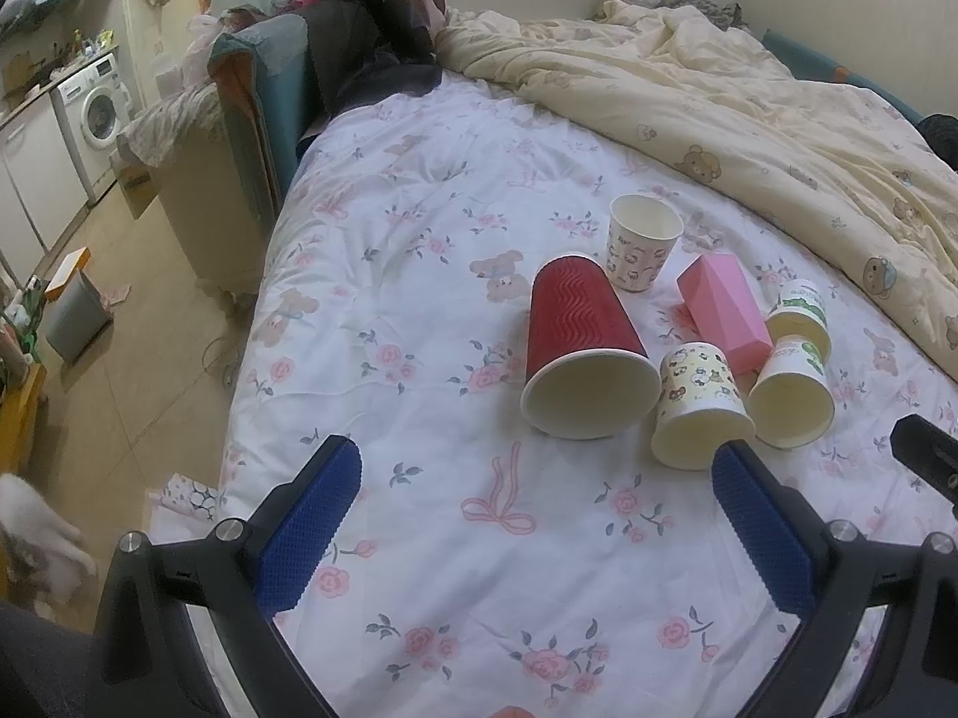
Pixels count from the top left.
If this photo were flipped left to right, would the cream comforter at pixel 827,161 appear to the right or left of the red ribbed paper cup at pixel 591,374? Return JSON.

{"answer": "left"}

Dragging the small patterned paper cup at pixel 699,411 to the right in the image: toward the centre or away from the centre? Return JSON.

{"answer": "away from the centre"}

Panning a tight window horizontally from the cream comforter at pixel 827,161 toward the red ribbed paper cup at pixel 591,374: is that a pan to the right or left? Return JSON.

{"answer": "left"}

